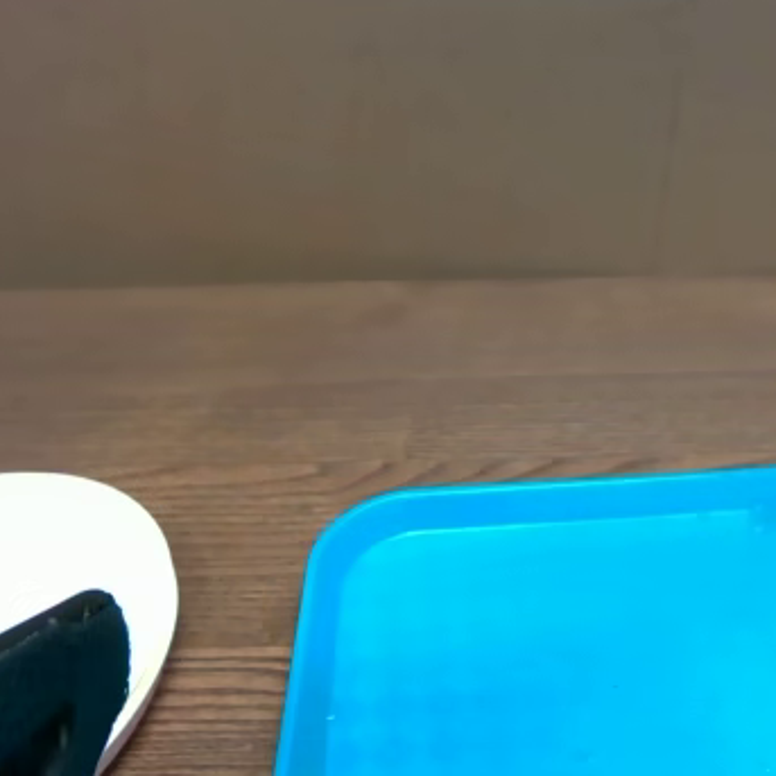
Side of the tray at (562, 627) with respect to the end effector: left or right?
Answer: right
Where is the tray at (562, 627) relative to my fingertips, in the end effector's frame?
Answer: right 3.3 centimetres, down 15.2 centimetres, forward 15.1 centimetres
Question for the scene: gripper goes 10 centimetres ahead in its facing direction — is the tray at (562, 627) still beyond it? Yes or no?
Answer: yes
